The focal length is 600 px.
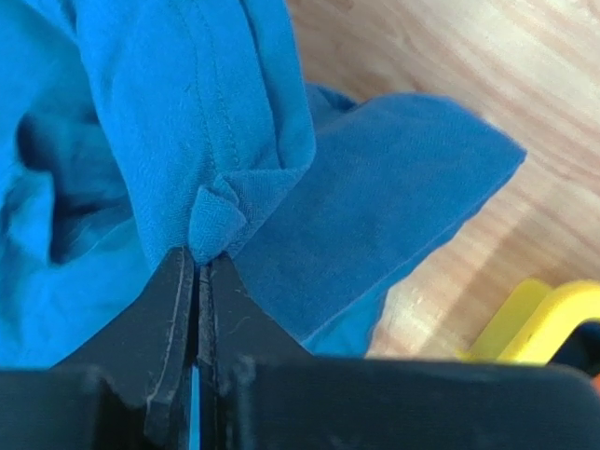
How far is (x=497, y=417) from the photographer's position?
0.036 metres

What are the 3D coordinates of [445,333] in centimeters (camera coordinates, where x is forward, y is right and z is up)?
(32.6, 7.2, -5.4)

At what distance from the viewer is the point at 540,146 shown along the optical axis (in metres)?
0.306

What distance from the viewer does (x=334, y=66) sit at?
0.290 m

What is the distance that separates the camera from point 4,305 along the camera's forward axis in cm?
28.9

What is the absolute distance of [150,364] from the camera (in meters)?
0.078

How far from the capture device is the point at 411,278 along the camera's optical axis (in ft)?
1.043

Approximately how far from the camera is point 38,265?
0.291 metres

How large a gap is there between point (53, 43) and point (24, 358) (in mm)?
163

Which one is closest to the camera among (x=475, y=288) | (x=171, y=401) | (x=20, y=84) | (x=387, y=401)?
(x=387, y=401)

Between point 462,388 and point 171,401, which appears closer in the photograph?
point 462,388

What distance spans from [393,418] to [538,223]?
301mm

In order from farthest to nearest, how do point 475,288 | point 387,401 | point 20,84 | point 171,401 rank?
point 475,288
point 20,84
point 171,401
point 387,401

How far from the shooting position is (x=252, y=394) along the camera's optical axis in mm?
35

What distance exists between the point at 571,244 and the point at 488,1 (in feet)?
0.406

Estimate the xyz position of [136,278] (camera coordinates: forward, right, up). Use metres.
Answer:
(0.285, -0.079, -0.026)

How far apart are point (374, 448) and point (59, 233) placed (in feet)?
0.932

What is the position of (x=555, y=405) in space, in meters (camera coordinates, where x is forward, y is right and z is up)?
(0.037, 0.014, -0.010)

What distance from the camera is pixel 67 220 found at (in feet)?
0.946

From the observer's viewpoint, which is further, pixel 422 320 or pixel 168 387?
pixel 422 320

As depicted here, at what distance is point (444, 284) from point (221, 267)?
212 mm

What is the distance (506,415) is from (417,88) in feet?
0.898

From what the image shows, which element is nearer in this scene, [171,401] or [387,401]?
[387,401]
